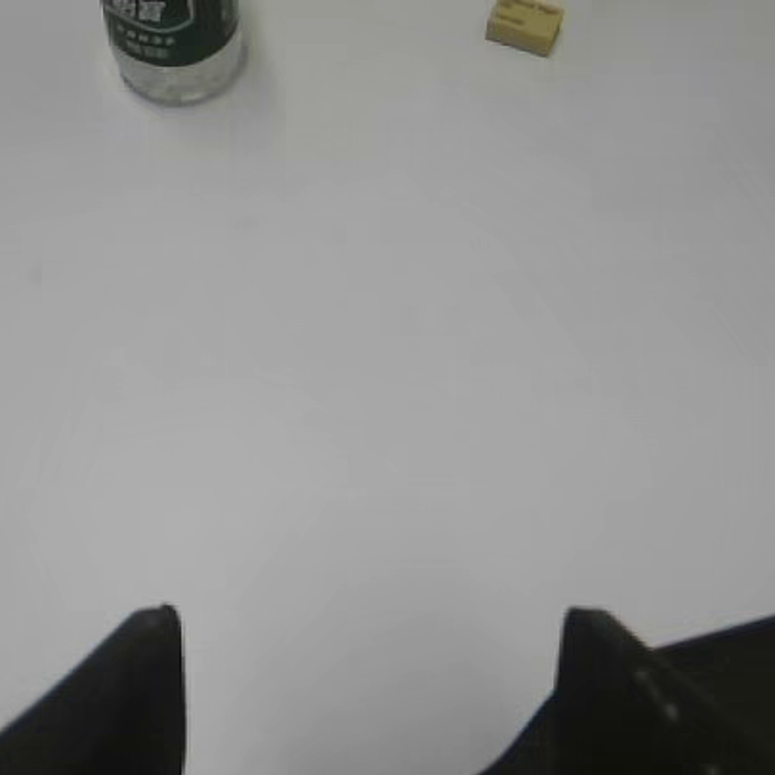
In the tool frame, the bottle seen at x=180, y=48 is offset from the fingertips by eight centimetres to the left, eight centimetres up and thirty-three centimetres forward.
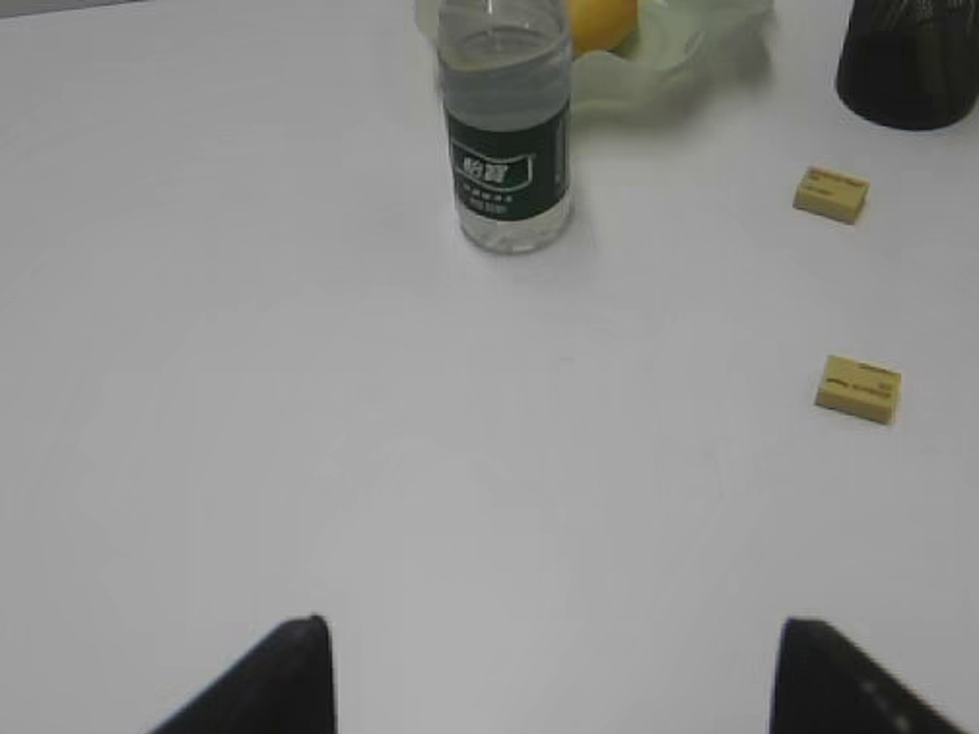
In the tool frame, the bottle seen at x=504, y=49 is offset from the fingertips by one centimetre to the left, eight centimetres up and thirty-three centimetres forward.
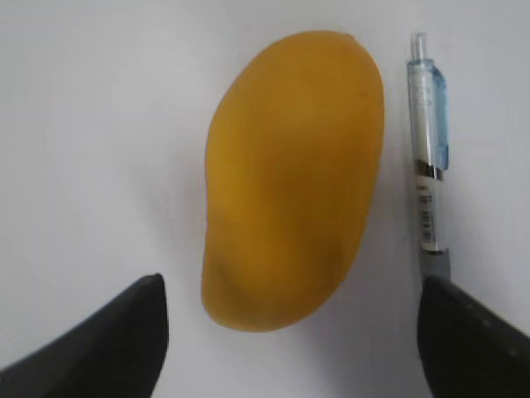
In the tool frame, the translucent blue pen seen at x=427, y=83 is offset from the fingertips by six centimetres to the right, five centimetres up and nine centimetres forward.
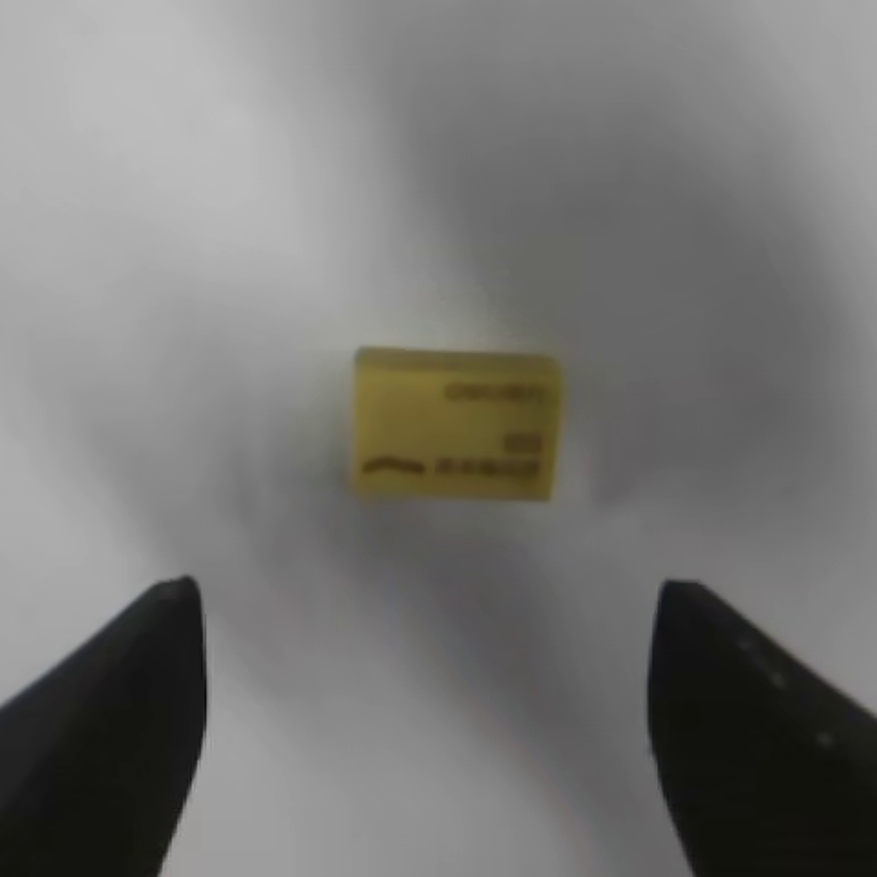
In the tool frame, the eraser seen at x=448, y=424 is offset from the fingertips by zero centimetres to the right, two centimetres up and three centimetres forward.
